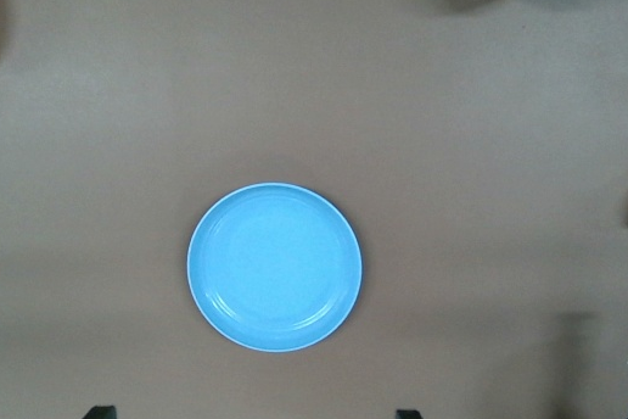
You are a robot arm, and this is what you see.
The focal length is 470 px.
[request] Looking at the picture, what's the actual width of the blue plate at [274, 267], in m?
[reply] I'd put it at 0.202 m.
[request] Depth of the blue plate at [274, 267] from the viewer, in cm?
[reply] That's 55.5 cm.
